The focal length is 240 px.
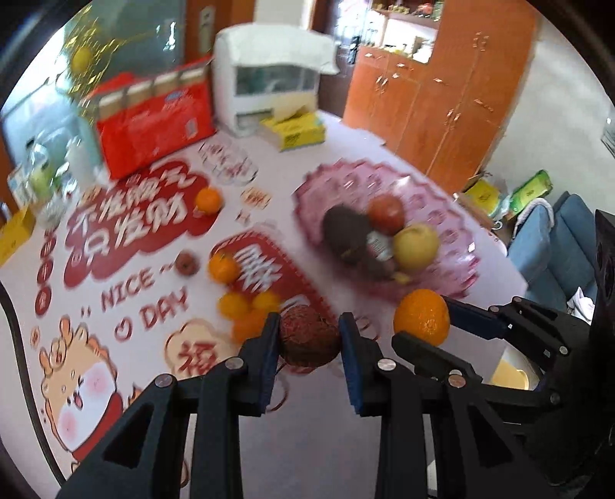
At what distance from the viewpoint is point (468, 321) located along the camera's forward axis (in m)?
0.13

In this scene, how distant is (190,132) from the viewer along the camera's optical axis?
0.45 metres

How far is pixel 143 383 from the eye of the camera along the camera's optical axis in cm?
19.0

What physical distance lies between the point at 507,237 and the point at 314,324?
5.779ft

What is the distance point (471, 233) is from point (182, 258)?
0.41 metres

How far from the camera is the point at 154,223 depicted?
32.5 cm

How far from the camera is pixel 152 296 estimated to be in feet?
0.83

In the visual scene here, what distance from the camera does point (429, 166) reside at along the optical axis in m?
1.60

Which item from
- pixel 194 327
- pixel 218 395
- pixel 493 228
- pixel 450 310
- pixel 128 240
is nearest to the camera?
pixel 218 395

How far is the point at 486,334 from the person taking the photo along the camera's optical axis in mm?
117

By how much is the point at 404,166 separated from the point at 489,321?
52.4cm

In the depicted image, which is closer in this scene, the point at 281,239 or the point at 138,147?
the point at 281,239

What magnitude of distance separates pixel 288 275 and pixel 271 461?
0.22 metres

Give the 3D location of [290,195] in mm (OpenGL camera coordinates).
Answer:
(-27, 113, -399)

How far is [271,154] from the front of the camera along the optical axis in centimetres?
47.7

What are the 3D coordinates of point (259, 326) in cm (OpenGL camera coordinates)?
(-4.5, -6.4, -21.9)

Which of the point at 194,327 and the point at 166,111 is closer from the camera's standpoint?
the point at 194,327

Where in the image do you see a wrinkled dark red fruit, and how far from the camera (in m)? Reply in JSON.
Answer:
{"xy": [309, 339], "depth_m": 0.102}
